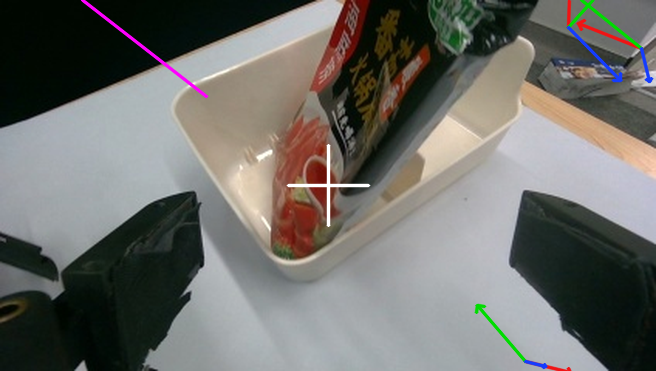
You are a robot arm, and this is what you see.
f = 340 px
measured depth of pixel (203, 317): 23.0 centimeters
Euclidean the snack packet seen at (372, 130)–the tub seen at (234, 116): 15.2 centimeters
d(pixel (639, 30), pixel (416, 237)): 153.6 centimeters
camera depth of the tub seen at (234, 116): 26.5 centimeters
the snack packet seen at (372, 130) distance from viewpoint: 14.9 centimeters
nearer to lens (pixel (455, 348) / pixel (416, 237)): pixel (455, 348)
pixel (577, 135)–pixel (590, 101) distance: 122.6 centimeters
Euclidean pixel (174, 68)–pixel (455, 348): 41.4 centimeters
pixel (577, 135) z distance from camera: 33.1 centimeters
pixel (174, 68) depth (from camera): 40.9 centimeters
